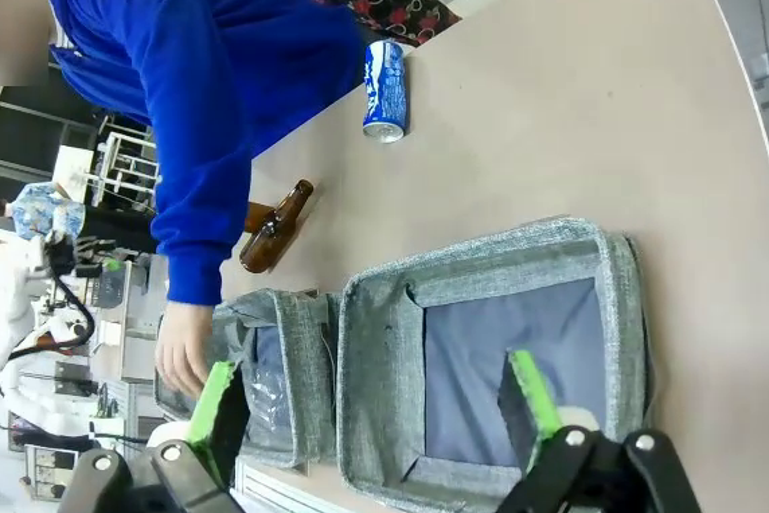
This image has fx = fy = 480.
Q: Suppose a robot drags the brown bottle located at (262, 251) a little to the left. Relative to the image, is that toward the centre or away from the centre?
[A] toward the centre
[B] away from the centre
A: [B]
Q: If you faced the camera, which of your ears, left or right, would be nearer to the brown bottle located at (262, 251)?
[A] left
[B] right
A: [B]
